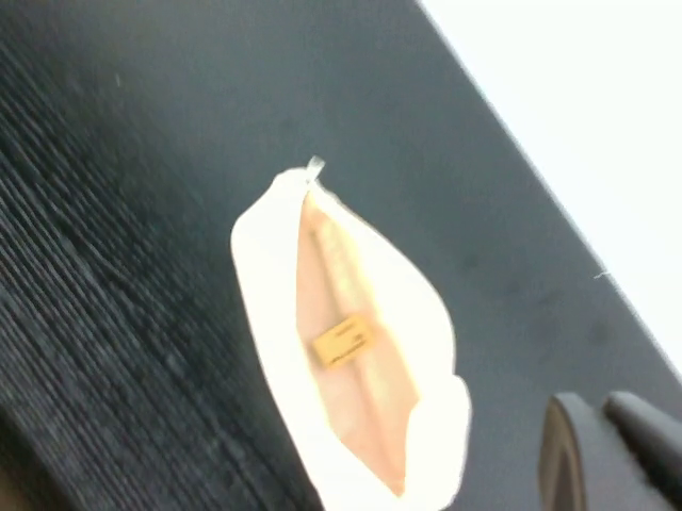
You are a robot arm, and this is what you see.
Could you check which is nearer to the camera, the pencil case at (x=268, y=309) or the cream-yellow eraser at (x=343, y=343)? the pencil case
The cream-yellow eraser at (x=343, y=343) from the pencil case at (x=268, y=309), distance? 0.072 meters
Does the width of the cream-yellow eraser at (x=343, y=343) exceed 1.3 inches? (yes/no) no
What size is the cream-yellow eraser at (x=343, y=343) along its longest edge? 0.039 meters
